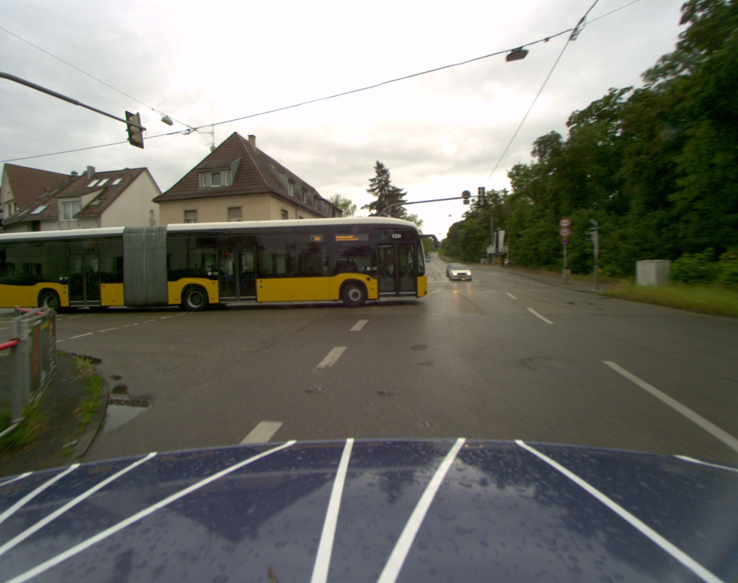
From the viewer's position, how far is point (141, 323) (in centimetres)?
929

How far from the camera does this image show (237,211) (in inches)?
984

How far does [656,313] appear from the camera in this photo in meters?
9.77

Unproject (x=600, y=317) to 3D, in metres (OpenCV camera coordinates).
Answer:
(6.01, 0.66, 9.04)

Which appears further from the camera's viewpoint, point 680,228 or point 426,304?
point 680,228

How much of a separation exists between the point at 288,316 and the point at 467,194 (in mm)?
14843

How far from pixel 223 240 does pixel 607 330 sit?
38.2 ft

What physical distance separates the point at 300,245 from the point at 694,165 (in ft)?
70.2

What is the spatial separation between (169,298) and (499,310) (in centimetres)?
1141

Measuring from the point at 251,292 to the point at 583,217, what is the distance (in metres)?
28.6

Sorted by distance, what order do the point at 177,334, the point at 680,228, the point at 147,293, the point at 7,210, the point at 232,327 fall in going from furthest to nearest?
the point at 7,210 → the point at 680,228 → the point at 147,293 → the point at 232,327 → the point at 177,334

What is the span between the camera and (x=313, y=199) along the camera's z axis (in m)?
35.9

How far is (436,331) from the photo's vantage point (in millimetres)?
7489

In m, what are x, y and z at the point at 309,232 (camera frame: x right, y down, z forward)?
(-2.24, -2.14, 11.79)

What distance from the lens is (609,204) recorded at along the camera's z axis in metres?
39.4

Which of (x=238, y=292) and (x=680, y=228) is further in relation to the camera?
(x=680, y=228)

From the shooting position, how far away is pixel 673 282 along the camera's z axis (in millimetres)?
12064

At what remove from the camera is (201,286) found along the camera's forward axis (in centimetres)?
1180

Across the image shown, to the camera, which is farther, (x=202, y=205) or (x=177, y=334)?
(x=202, y=205)

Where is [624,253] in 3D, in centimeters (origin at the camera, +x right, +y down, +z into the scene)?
(1744, -270, 2360)

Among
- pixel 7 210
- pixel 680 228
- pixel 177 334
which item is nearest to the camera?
pixel 177 334

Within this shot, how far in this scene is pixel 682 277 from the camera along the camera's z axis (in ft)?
38.7

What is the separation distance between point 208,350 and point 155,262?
7.22 meters
